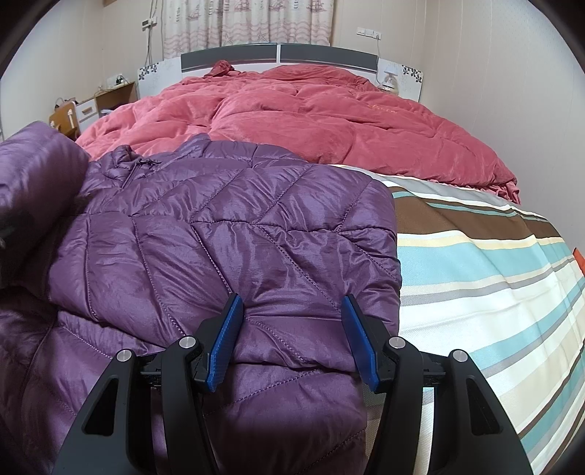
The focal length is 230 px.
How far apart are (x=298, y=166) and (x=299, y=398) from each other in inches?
6.88

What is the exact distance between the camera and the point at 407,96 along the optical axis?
168.5cm

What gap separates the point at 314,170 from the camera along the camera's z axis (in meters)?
0.178

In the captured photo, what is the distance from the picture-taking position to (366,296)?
11.2 centimetres

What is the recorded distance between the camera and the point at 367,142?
17.66 inches

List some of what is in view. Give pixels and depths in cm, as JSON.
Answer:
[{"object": "purple jacket", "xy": [227, 234], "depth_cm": 13.2}, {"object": "red duvet", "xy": [311, 113], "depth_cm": 50.3}, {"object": "headboard", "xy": [277, 54], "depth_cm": 146.8}]

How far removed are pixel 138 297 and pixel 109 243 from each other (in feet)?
0.203

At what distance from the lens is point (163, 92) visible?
79.4 centimetres

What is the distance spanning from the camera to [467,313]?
132 millimetres

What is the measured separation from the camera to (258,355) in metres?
0.090

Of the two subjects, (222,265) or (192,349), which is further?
(222,265)

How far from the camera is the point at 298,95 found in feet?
2.148

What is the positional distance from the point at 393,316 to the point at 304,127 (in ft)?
1.371

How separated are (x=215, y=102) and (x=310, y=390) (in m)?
0.712

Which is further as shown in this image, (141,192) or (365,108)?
(365,108)

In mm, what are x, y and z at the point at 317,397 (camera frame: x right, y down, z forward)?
(10, 67, 81)

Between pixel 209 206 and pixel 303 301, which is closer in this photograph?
pixel 303 301

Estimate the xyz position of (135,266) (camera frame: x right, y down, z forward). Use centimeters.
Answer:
(-9.3, 1.3, 10.9)
